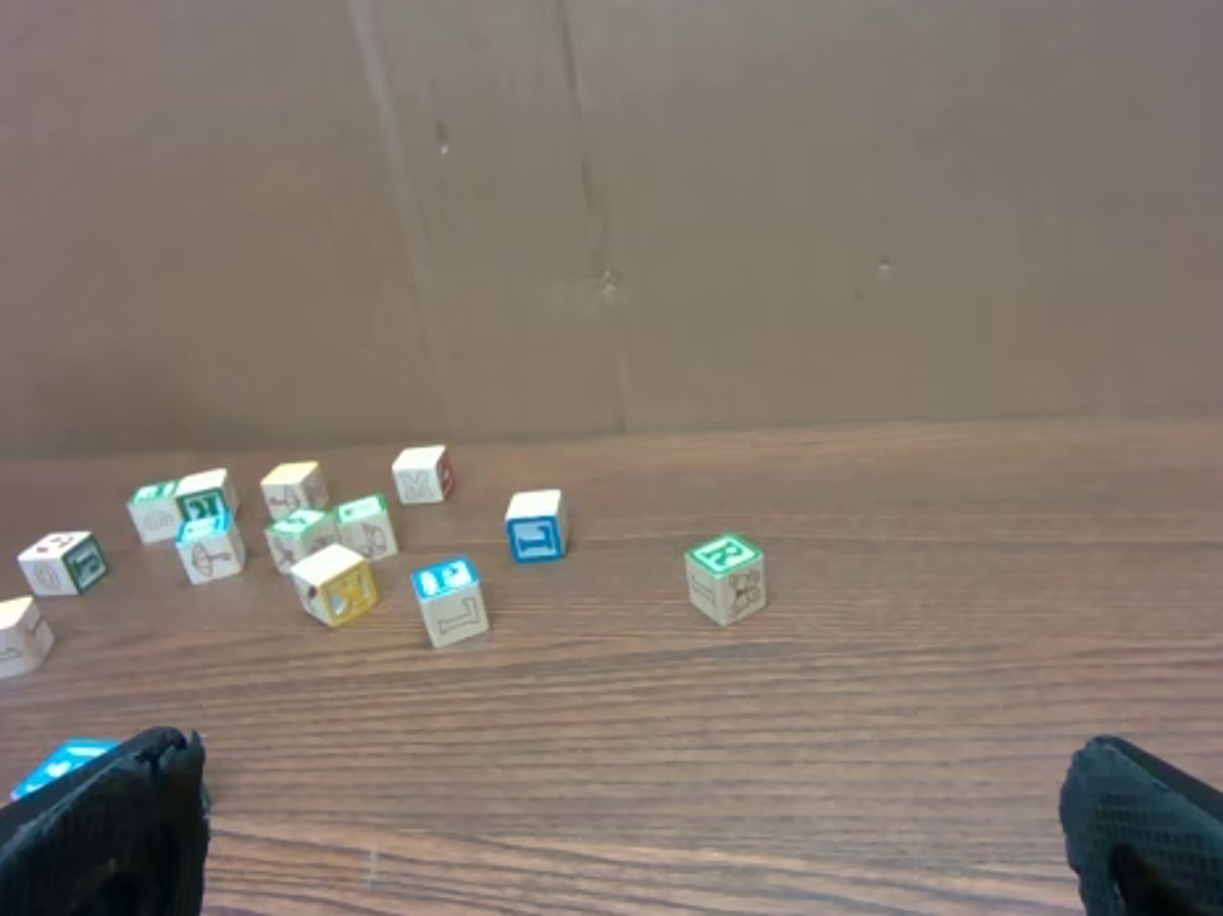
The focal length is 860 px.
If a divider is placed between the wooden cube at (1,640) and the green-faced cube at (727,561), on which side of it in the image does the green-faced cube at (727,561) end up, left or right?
right

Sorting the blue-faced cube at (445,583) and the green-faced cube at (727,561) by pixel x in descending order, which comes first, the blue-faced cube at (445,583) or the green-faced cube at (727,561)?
the green-faced cube

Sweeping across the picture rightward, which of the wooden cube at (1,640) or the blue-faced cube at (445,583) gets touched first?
the wooden cube

